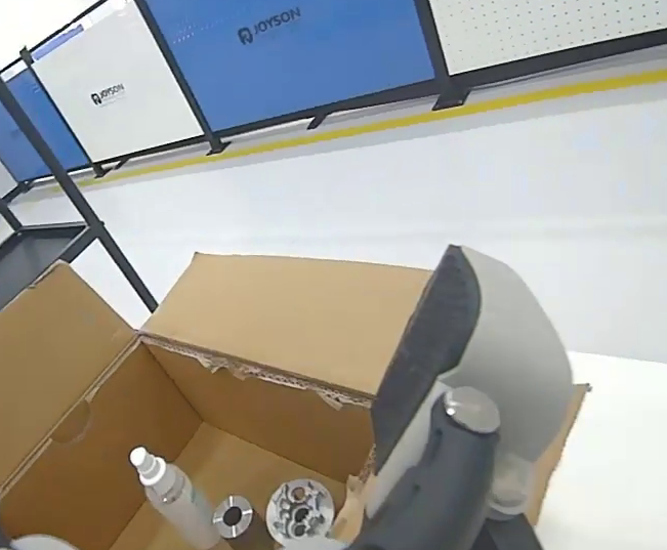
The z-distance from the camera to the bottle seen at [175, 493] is 0.41 m.
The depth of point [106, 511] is 0.49 m.
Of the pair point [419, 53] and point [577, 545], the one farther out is point [419, 53].
